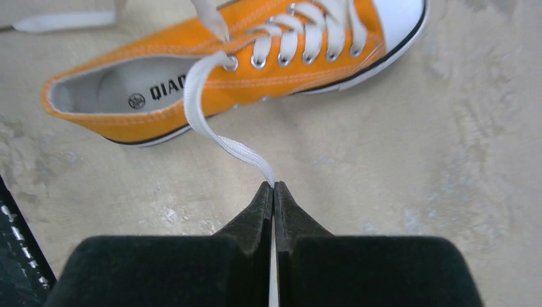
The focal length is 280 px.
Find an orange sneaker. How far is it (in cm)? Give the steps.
Position in the image: (324, 45)
Endpoints: (64, 73), (376, 73)
Span in pixels = 376 - 64 = 312 px
True span ~ 19.6 cm
Distance = focal length * true span / span in pixels = 280 * 19.6 / 312 = 17.6 cm
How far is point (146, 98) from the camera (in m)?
0.196
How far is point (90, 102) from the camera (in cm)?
17.5
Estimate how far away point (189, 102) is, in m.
0.119
